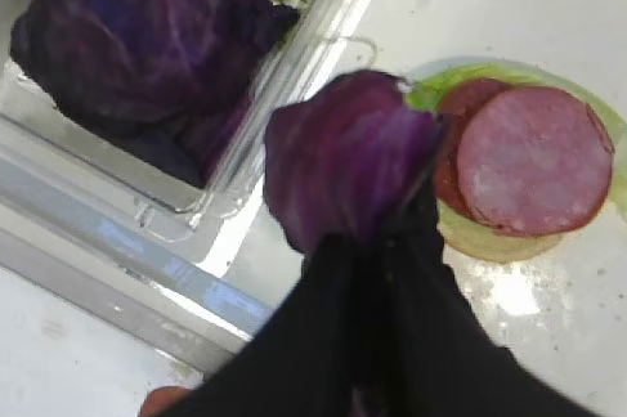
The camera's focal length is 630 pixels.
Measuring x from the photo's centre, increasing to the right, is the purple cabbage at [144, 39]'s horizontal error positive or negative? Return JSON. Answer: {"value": "negative"}
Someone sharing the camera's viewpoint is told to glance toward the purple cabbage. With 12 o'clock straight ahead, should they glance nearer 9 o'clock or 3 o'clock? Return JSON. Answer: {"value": "9 o'clock"}
